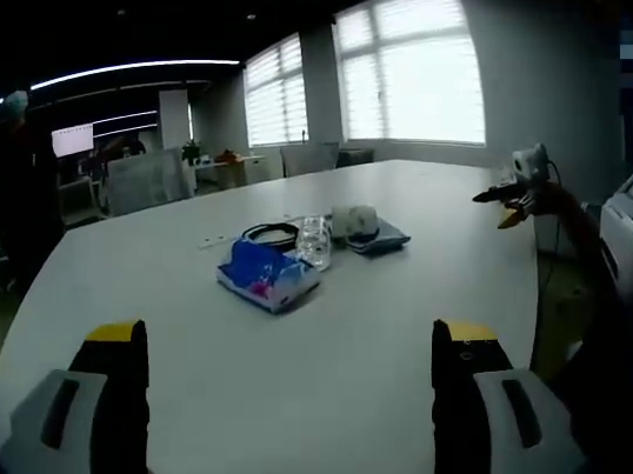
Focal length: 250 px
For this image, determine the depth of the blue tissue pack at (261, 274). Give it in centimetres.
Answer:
30.4 cm.
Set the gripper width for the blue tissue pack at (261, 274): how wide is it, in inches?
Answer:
3.0 in.
